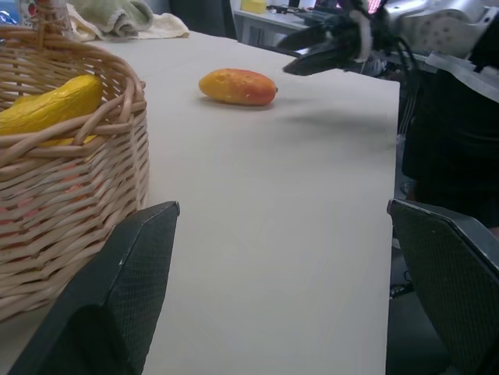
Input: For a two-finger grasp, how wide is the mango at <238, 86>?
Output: 4.4 cm
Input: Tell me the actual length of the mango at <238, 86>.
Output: 10.7 cm
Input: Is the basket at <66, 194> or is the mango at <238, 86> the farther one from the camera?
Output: the mango
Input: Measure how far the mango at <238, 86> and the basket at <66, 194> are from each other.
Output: 31.6 cm
